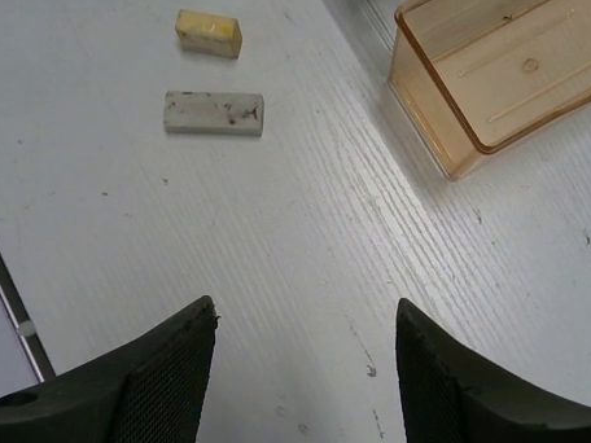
Prompt: Give me the range from the camera to the tan block @ <209, 33>.
Response: about 28.5 cm

Prompt: What's the length of the vector from point <332, 371> to the tan block @ <209, 33>?
Response: about 19.5 cm

Prompt: How far are point <57, 3> and point <265, 371> from each other?
Response: about 24.9 cm

Prompt: Which one is more distant from the lens: point <57, 3> or point <332, 371>?
Response: point <57, 3>

